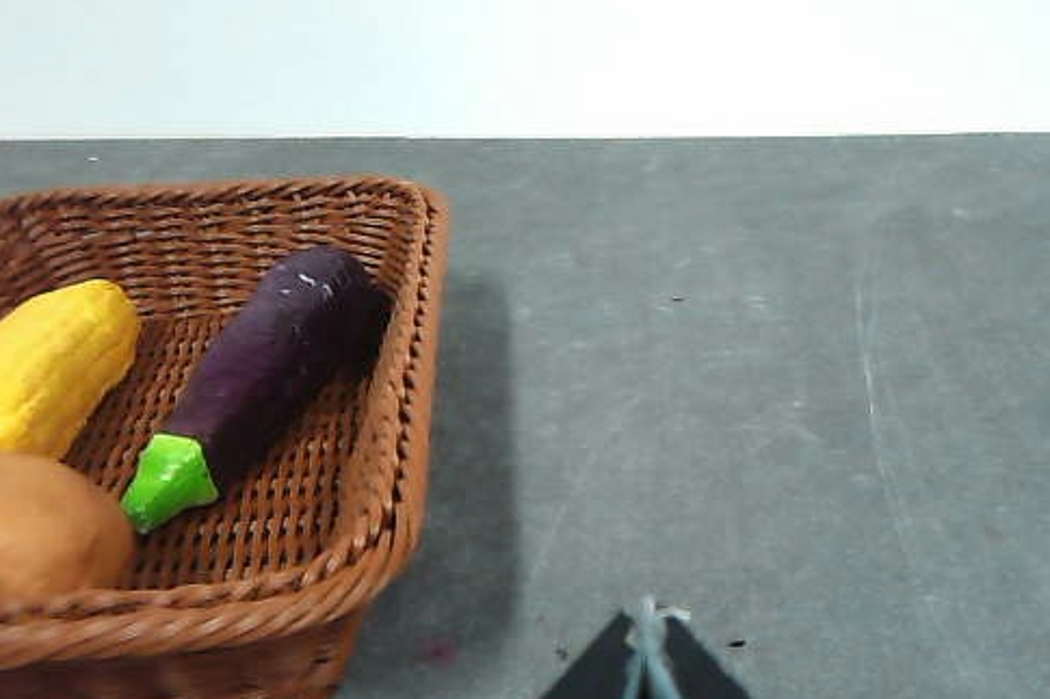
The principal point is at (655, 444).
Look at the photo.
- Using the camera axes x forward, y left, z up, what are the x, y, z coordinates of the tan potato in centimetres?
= (23.9, 15.1, -2.2)
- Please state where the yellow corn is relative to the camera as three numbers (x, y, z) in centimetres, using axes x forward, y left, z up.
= (32.1, 20.6, 2.0)
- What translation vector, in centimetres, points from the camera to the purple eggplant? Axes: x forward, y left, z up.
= (37.4, 13.0, 4.8)
